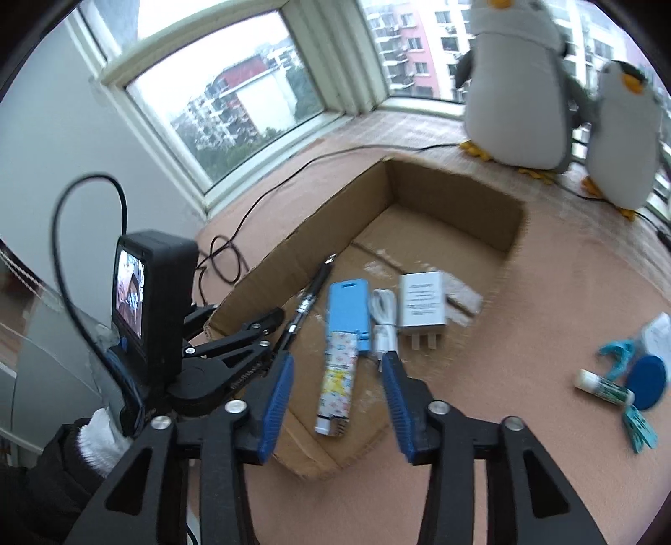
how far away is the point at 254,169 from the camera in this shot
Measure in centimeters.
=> 47.2 centimetres.
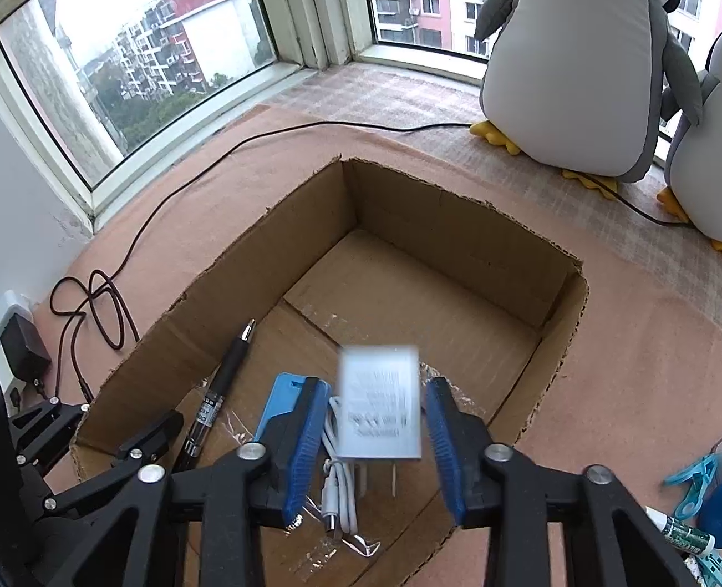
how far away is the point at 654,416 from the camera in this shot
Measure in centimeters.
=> 14.6 centimetres.
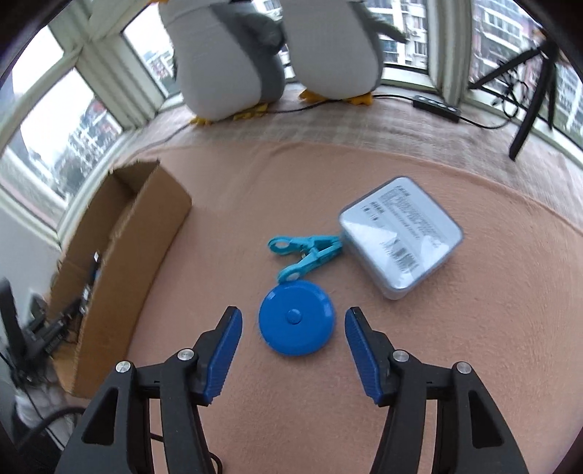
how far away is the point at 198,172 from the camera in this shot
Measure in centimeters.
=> 25.6 centimetres.
